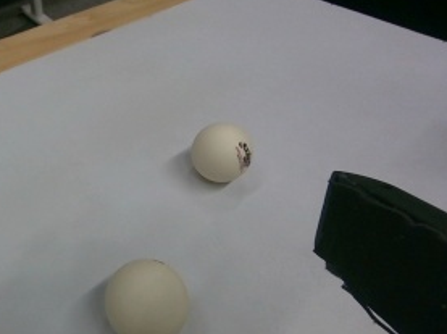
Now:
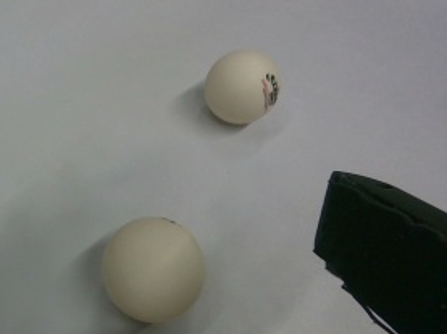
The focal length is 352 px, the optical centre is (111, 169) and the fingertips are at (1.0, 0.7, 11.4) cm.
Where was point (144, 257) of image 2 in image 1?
[137, 289]
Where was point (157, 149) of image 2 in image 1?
[151, 204]
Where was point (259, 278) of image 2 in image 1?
[240, 312]
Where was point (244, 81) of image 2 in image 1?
[222, 147]
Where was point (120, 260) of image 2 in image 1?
[118, 294]
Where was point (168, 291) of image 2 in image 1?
[158, 317]
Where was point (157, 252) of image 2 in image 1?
[149, 284]
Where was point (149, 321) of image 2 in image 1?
out of view
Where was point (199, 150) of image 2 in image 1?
[187, 205]
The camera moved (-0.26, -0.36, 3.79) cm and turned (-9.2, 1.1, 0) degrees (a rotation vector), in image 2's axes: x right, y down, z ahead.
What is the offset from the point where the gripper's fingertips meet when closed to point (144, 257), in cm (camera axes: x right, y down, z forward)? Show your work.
In image 1: (137, 289)
Lens distortion: small
Corrected for the turn = (137, 289) rotated by (9.2, -1.1, 0) degrees = (129, 229)
Parallax in y = 229 - 257 = -28 px
Pixels from centre = 229 - 169 = 60 px
Depth = (focal length * move down - pixels from centre * move ahead) / parallax = (352 * (-0.36) - 60 * 3.79) / (-28) = (-126.72 - 227.4) / (-28) = -354.12 / (-28) = 12.6 cm
Right of the camera = (x - centre x) * depth / focal length = (144 - 111) * 12.6 / 352 = 1.2 cm
Down from the camera = (y - centre y) * depth / focal length = (257 - 169) * 12.6 / 352 = 3.1 cm
From the fingertips = (right, down, depth) - fingertips = (1.2, 3.1, 12.6) - (1.0, 0.7, 11.4) = (0.2, 2.4, 1.2) cm
Between the fingers? no
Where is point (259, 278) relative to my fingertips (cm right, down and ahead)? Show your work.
In image 1: (240, 312)
Lens distortion: small
Corrected for the turn = (240, 312) rotated by (9.2, -1.1, 0) degrees = (226, 249)
Parallax in x = 226 - 259 = -33 px
Pixels from centre = 226 - 111 = 115 px
Depth = (focal length * move right - pixels from centre * move ahead) / parallax = (352 * (-0.26) - 115 * 3.79) / (-33) = (-91.52 - 435.85) / (-33) = -527.37 / (-33) = 16.0 cm
Right of the camera = (x - centre x) * depth / focal length = (259 - 111) * 16.0 / 352 = 6.7 cm
Down from the camera = (y - centre y) * depth / focal length = (278 - 169) * 16.0 / 352 = 5.0 cm
From the fingertips = (right, down, depth) - fingertips = (6.7, 5.0, 16.0) - (1.0, 0.7, 11.4) = (5.7, 4.3, 4.6) cm
Between the fingers? no
